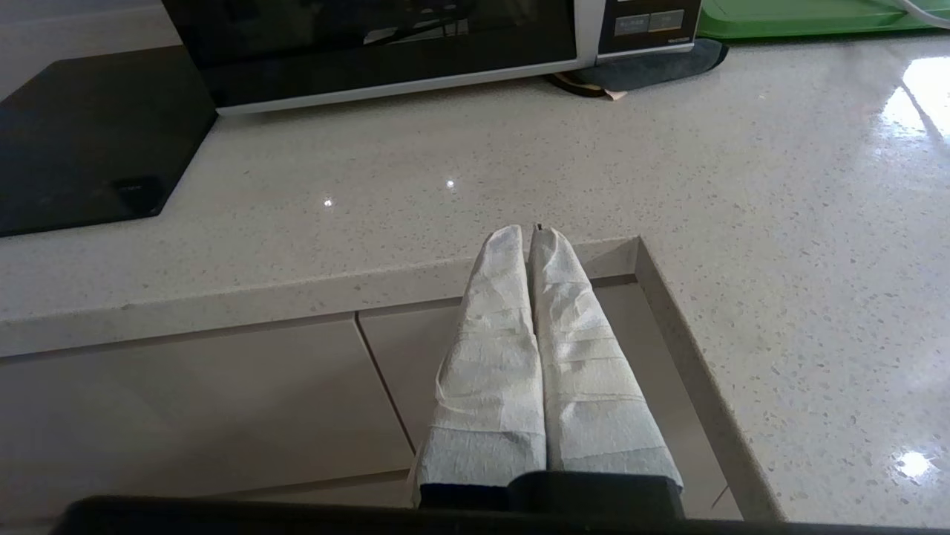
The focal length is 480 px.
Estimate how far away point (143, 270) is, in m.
0.381
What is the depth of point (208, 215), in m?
0.421
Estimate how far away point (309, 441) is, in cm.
46.2
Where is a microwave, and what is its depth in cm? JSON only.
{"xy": [285, 54], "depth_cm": 43.9}
